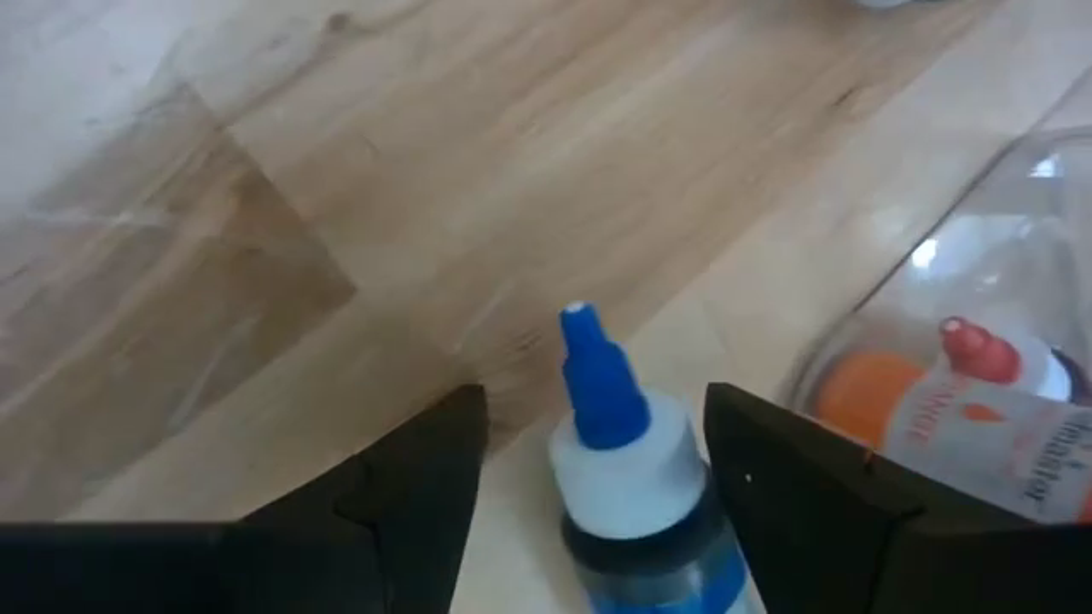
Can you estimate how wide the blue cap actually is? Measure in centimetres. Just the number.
1.1

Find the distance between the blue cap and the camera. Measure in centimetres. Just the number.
9.7

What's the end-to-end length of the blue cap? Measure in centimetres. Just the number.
2.6

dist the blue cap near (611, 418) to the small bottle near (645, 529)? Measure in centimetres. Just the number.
2.1

